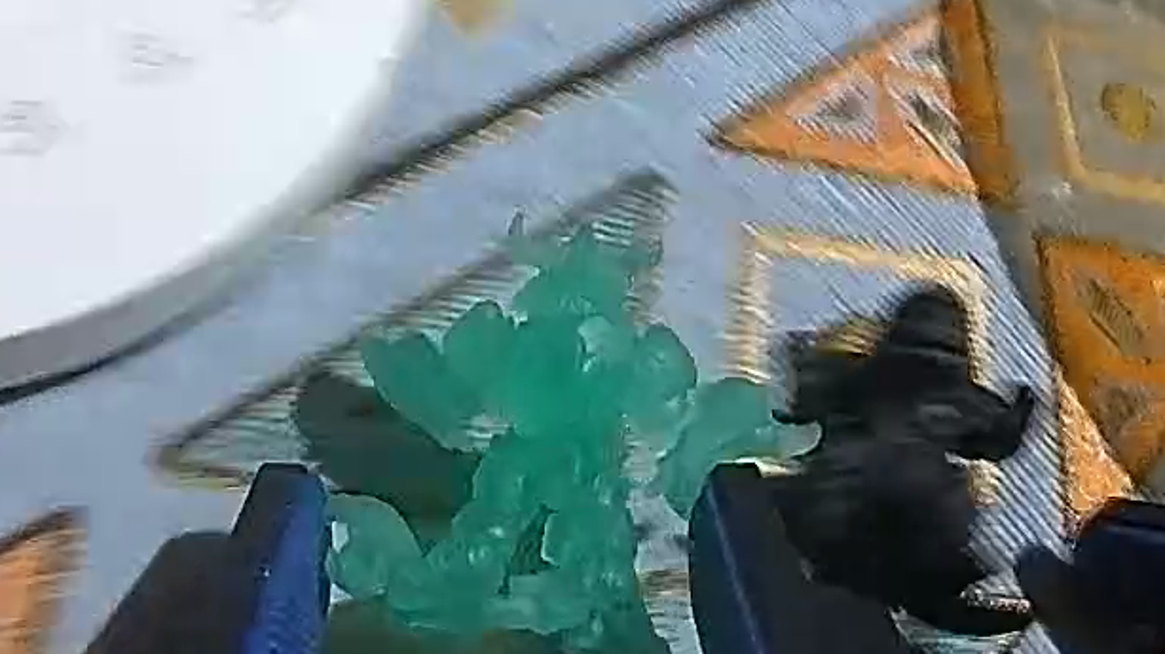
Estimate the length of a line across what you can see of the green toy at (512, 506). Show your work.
Physical span ≈ 4.1 cm
Opposite edges: (430, 629), (639, 320)
Span in the image = √((639 − 430)² + (629 − 320)²) = 373 px
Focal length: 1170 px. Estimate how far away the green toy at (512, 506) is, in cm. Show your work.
Distance from the camera = focal length × physical span / span in the image = 1170 × 4.1 / 373 = 12.9 cm
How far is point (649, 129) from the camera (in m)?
0.187
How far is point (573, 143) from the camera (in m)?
0.182
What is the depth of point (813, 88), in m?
0.200
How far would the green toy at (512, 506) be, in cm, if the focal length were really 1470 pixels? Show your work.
Distance from the camera = focal length × physical span / span in the image = 1470 × 4.1 / 373 = 16.2 cm
